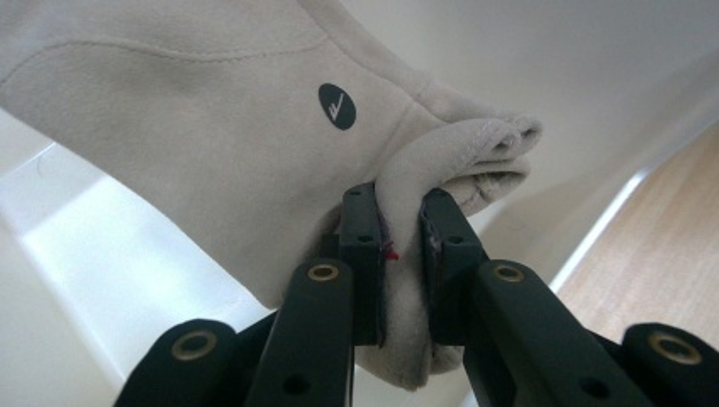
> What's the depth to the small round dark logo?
133 millimeters
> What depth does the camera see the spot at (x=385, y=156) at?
134 millimeters
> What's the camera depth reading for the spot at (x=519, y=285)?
68 millimeters
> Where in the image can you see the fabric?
(x=255, y=153)
